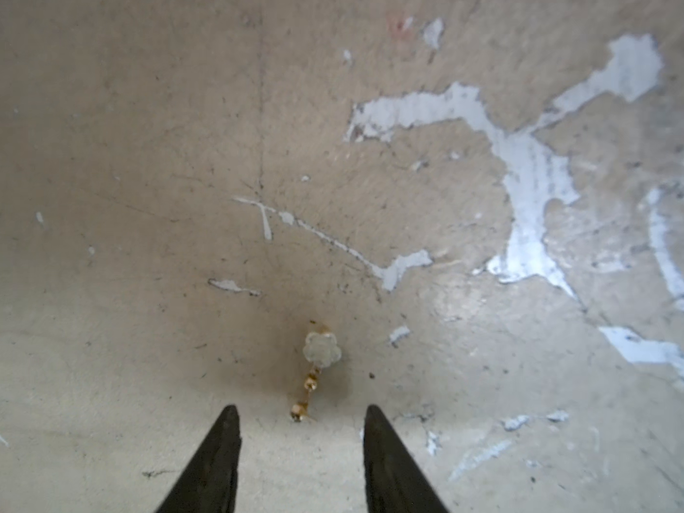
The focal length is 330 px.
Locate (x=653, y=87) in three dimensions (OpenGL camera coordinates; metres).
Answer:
(0.071, 0.037, -0.082)

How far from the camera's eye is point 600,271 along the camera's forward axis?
96 millimetres

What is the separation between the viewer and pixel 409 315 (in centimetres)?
10.2

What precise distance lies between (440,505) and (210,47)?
0.112 meters

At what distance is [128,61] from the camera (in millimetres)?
84

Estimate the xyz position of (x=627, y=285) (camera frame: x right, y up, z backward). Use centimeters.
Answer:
(7.5, -0.7, -9.6)

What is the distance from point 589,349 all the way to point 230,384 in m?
0.111

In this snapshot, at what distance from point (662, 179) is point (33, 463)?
239mm

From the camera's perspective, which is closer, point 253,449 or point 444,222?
point 444,222

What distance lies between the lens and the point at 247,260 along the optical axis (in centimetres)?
9.9

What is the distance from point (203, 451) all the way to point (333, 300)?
5.0 cm

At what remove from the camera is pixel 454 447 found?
0.115 metres

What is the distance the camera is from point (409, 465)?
0.075m

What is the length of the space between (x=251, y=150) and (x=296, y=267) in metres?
0.035

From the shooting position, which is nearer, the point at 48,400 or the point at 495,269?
the point at 495,269

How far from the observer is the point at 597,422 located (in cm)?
10.9

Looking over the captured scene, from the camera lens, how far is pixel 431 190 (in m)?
0.091

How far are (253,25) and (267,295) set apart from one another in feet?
0.234

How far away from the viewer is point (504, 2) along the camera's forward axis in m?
0.078

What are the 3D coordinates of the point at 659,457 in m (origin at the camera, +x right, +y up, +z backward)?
(0.093, -0.056, -0.111)
